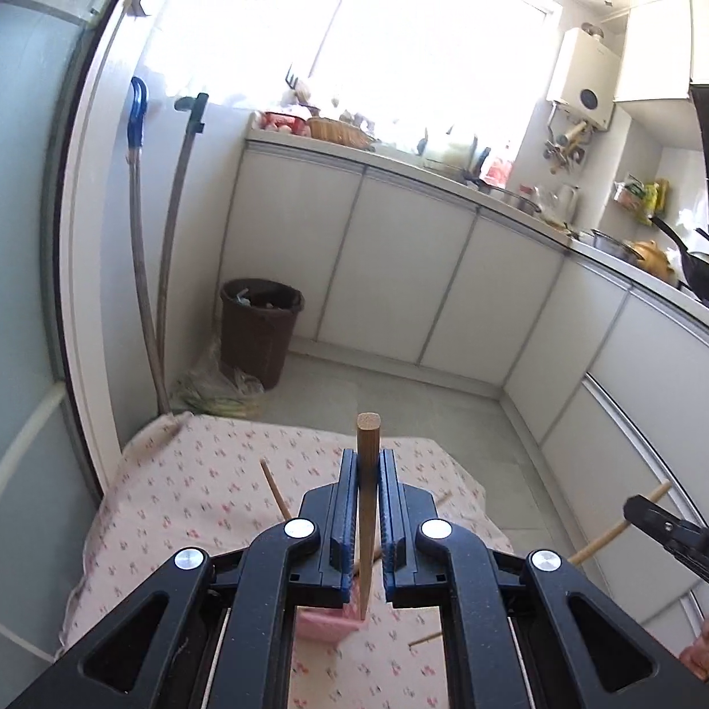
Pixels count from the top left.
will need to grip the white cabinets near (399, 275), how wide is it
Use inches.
15.6

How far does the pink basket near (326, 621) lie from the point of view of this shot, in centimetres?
26.7

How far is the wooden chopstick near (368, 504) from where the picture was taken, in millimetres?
119

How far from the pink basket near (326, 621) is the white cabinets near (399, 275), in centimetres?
109.4

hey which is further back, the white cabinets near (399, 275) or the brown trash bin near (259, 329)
white cabinets

